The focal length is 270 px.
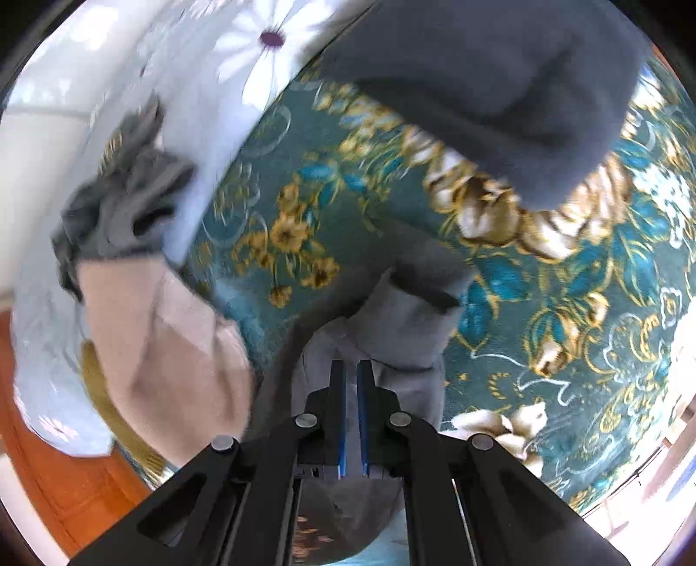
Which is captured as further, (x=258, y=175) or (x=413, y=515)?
(x=258, y=175)

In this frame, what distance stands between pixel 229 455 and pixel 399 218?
20.8 centimetres

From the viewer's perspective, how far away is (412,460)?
57mm

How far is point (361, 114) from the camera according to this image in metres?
0.212

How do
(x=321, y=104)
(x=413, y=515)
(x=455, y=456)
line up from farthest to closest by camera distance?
(x=321, y=104)
(x=455, y=456)
(x=413, y=515)

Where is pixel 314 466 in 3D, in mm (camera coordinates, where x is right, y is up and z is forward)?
(-9, -47, 63)

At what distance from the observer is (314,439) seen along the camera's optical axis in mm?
72

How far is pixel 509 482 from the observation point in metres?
0.048

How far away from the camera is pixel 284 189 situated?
0.828ft

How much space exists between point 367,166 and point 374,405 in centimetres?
20.4

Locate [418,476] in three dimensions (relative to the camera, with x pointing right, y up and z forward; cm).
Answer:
(1.7, -4.3, 5.1)

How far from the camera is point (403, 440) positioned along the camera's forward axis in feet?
0.222

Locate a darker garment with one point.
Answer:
[500,87]

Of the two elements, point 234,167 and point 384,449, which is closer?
point 384,449

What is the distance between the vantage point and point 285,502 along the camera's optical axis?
0.045 meters

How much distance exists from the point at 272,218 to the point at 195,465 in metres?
0.245

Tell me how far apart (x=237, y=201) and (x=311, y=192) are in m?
0.097

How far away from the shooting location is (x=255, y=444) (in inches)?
2.72
